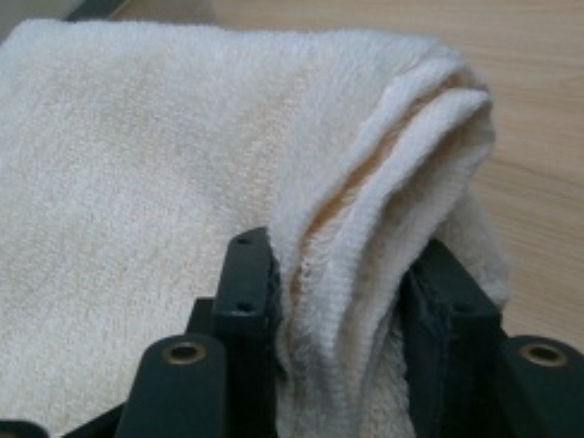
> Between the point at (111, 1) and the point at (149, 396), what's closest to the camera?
The point at (149, 396) is the nearer one.
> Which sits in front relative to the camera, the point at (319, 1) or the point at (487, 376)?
The point at (487, 376) is nearer.
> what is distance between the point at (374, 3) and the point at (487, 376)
Looks like 0.327 m.
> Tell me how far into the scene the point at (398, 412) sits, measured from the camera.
Depth: 0.087 m.
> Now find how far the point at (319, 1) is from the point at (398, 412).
Straight line: 0.344 m.
